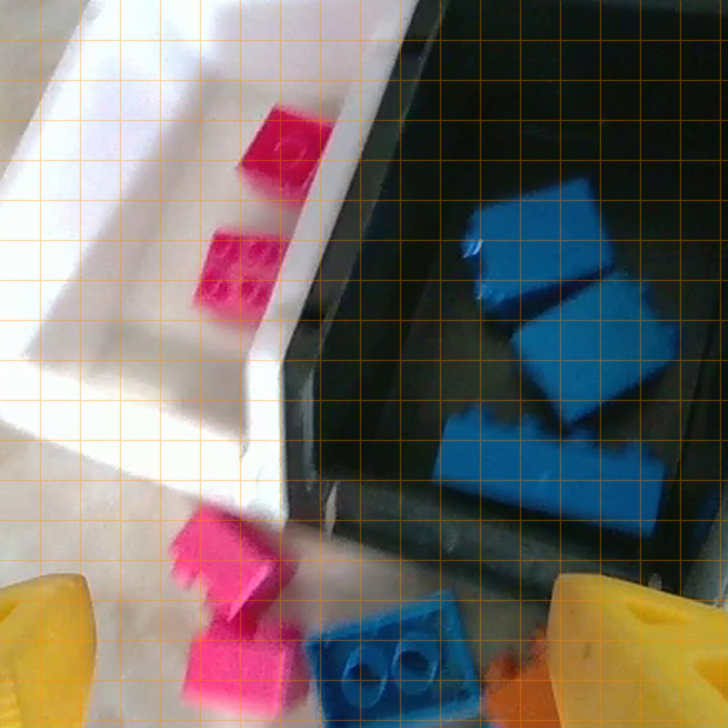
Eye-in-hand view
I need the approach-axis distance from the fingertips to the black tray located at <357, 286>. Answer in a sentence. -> For the fingertips to be even with the black tray located at <357, 286>, the arm must advance 13.4cm.
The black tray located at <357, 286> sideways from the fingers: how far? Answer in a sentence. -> The arm's lateral step to align the jaws with the black tray located at <357, 286> is 1.1cm to the right.
